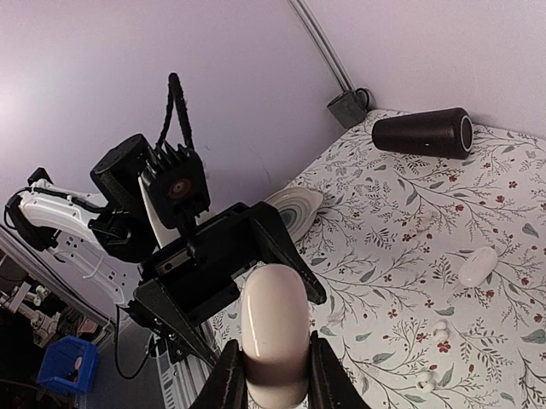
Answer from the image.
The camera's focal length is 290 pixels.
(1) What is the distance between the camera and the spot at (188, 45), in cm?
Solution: 61.9 centimetres.
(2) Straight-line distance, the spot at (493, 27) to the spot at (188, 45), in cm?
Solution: 65.2 centimetres.
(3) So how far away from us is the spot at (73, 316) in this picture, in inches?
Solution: 39.4 inches.
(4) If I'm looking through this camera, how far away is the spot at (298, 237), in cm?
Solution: 58.9 centimetres.
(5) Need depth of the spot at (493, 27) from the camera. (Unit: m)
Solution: 0.329 metres.
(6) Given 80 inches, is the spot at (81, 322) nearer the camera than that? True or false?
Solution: True.
